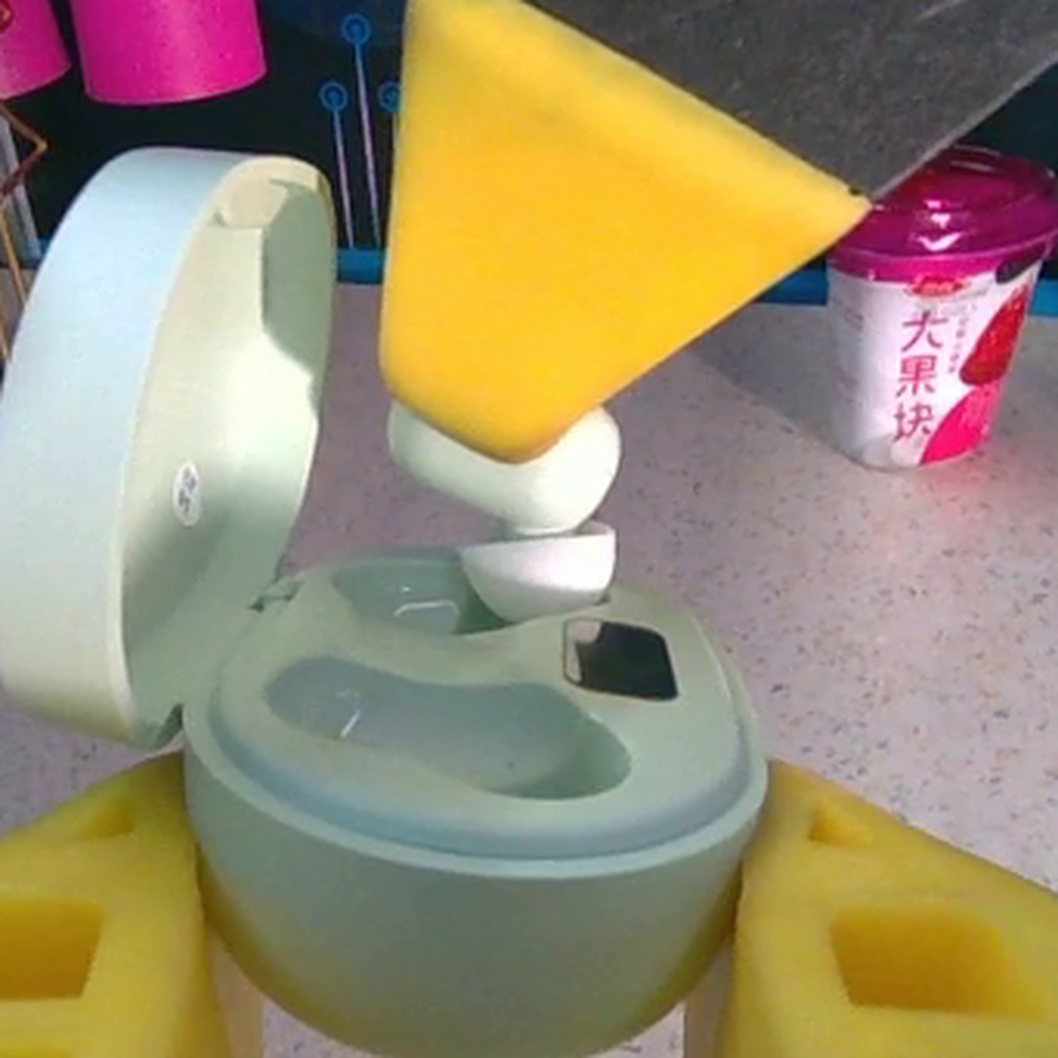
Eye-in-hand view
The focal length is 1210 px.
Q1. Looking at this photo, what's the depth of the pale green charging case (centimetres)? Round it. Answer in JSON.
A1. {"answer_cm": 7}

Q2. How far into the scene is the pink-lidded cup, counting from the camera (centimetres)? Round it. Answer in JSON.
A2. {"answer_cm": 43}

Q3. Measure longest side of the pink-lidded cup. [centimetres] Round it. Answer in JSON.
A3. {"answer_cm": 13}

